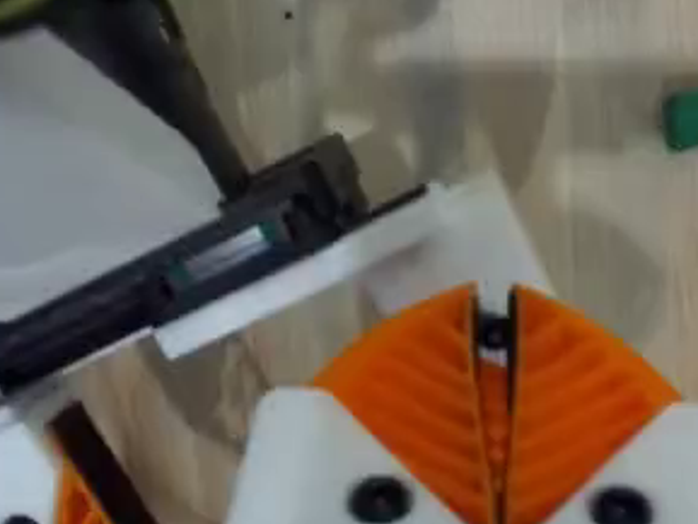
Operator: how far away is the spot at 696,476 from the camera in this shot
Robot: 0.12 m
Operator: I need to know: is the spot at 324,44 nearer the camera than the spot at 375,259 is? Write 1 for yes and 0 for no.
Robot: 0
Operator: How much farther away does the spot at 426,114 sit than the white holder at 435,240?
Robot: 0.18 m
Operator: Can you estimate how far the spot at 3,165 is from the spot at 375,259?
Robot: 0.08 m
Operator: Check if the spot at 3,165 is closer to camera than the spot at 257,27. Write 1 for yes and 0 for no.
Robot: 1
